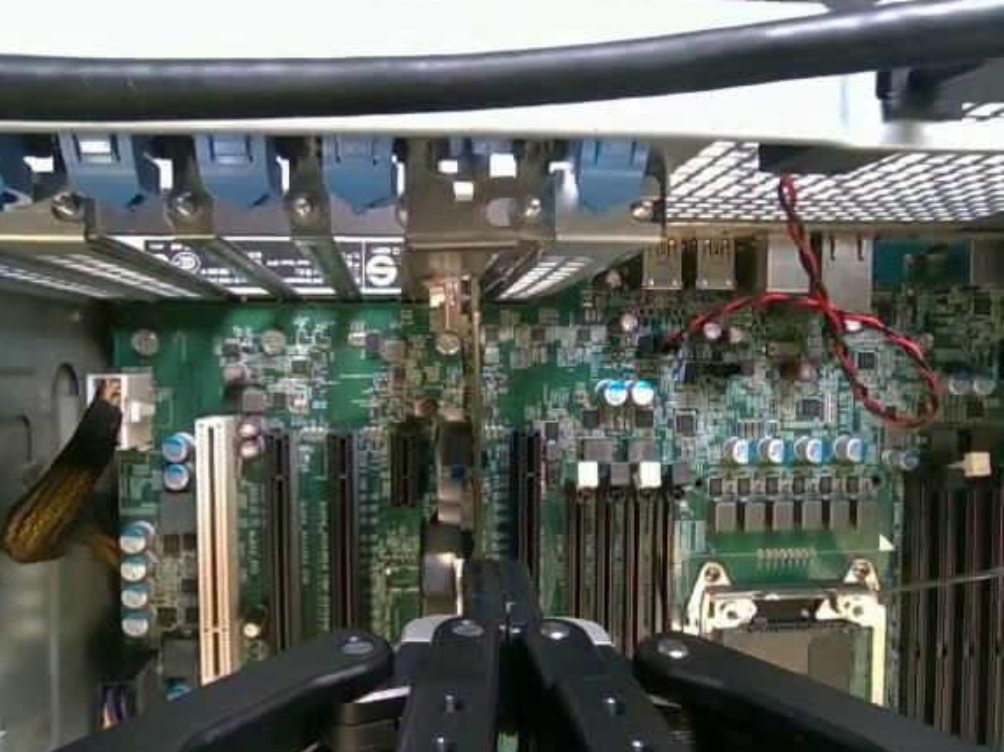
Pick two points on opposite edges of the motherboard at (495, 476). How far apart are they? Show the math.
Physical span ≈ 28.3 cm
Edge pixels: (120, 476), (933, 476)
Span in the image = 933 − 120 = 813 px
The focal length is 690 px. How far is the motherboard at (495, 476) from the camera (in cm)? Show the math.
Distance = focal length × physical span / span in the image = 690 × 28.3 / 813 = 24.0 cm
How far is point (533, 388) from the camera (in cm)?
23.7
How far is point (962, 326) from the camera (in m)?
0.25
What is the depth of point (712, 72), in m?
0.08
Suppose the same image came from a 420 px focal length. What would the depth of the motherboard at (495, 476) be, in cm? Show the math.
Distance = focal length × physical span / span in the image = 420 × 28.3 / 813 = 14.6 cm
